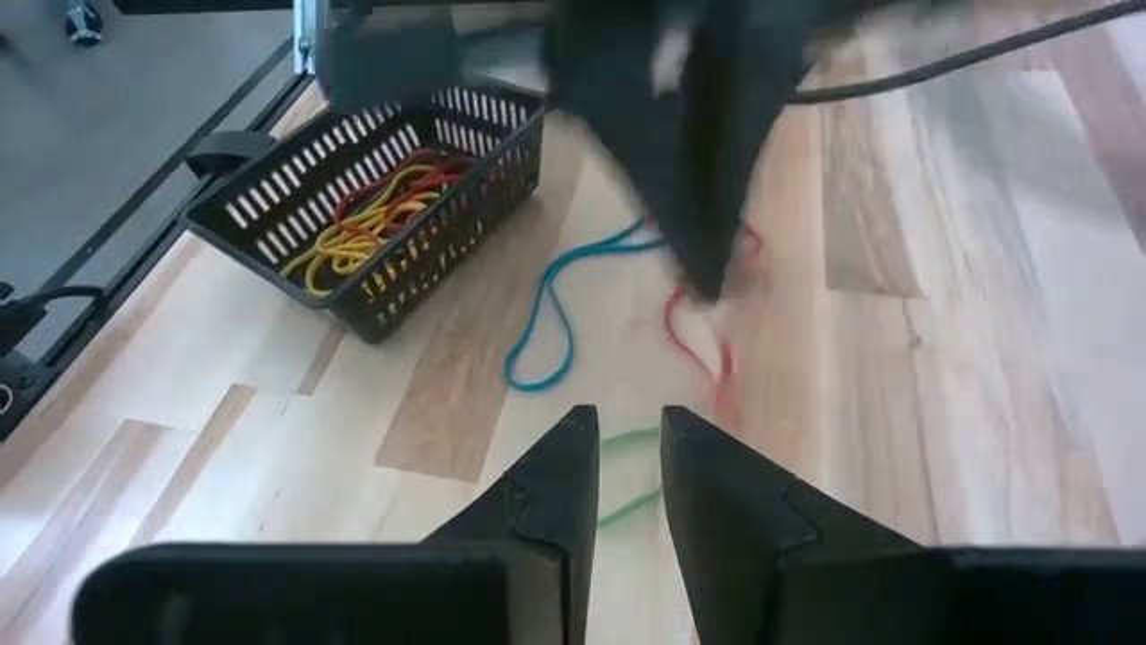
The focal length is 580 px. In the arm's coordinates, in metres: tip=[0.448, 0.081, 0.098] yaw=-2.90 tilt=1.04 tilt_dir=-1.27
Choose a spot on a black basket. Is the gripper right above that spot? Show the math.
Black basket: at (264, 214)
Where the gripper would land: (639, 587)
Offset right in the image ≈ -0.178 m
Offset up in the image ≈ 0.173 m
Image right, in the arm's axes = (cos(yaw), sin(yaw)) = (cos(-2.90), sin(-2.90)) = (-0.971, -0.239)
Image up, in the arm's axes = (-sin(yaw), cos(yaw)) = (0.239, -0.971)
Move = offset right × image right + offset up × image up = -0.178 × (-0.971, -0.239) + 0.173 × (0.239, -0.971) = (0.214, -0.125) m
Goal = tip + move = (0.448, 0.081) + (0.214, -0.125) = (0.662, -0.044) m
Distance to move = √(0.214² + (-0.125)²) = 0.248 m
Lined up (within 0.02 m)? 0.248 ≥ 0.02, so no
